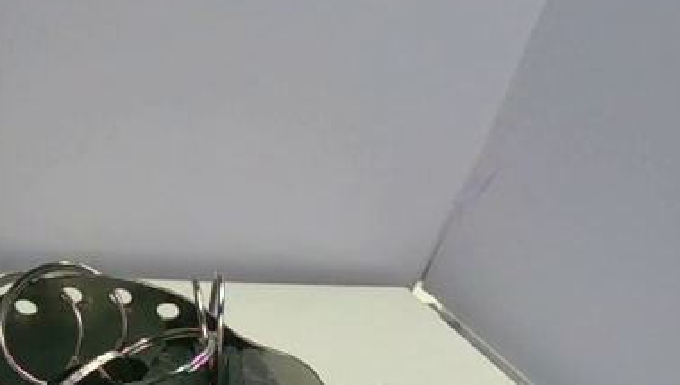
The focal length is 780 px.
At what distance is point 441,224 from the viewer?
105.7cm

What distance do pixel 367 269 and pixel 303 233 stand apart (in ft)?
0.433

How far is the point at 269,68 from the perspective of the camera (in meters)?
0.797

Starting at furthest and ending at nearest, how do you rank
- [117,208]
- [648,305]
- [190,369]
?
[648,305], [117,208], [190,369]

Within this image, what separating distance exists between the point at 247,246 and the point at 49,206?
0.245 m

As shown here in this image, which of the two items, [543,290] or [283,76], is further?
[543,290]

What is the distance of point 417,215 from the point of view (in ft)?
3.365

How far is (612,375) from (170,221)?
49.8cm

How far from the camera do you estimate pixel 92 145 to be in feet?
2.373

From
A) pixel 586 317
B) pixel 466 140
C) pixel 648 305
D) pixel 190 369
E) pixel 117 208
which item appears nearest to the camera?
pixel 190 369

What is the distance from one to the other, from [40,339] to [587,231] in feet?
2.712

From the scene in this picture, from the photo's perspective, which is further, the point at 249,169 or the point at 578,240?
the point at 578,240

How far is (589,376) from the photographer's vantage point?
878 mm

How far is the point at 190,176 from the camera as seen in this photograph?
803 millimetres

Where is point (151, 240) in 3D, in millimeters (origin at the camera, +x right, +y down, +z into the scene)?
(-202, 51, 812)

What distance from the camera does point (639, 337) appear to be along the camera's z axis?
0.840 m

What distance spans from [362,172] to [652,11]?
338 mm

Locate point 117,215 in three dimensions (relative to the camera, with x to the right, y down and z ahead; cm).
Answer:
(-22.8, 2.3, 77.3)

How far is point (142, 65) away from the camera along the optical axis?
28.15 inches

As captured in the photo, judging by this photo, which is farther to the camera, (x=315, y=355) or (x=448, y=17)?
(x=448, y=17)

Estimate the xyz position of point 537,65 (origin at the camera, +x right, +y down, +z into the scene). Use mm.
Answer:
(226, -145, 968)

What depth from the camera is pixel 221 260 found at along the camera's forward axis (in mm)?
878

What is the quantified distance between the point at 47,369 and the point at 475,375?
0.784 meters
